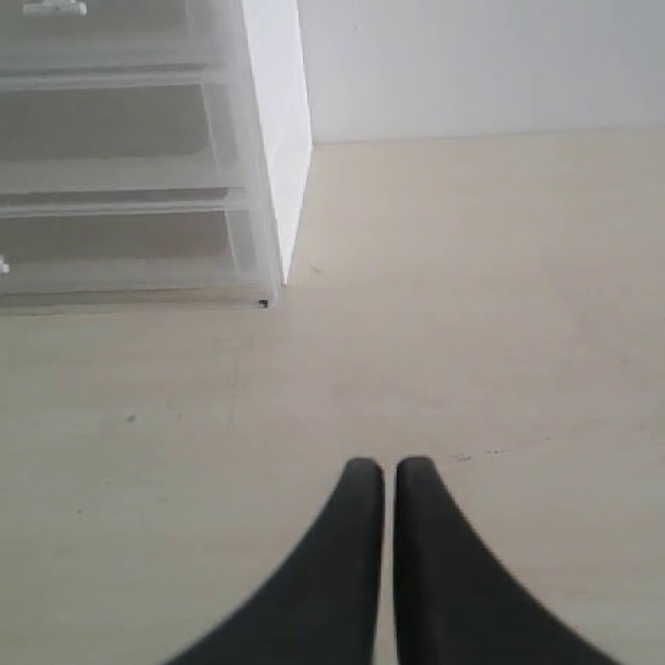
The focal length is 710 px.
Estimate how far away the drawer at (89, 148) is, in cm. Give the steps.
Physical size ≈ 6.2 cm
Edge pixels: (88, 87), (91, 190)
Apparent size = √((91 − 88)² + (190 − 87)²) = 103 px
Depth = focal length × physical size ÷ apparent size = 710 × 6.2 ÷ 103 = 42.7 cm
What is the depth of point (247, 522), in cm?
32.1
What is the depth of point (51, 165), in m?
0.419
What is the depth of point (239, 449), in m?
0.358
